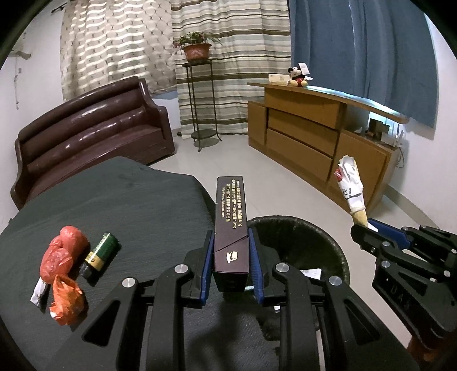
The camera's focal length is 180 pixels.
Prompt: The dark box at pixel x=230, y=271 — how wide is it in reality?
Response: about 0.021 metres

Prompt: I'd like the distance from the camera to the dark box at pixel x=230, y=271.
Response: about 0.093 metres

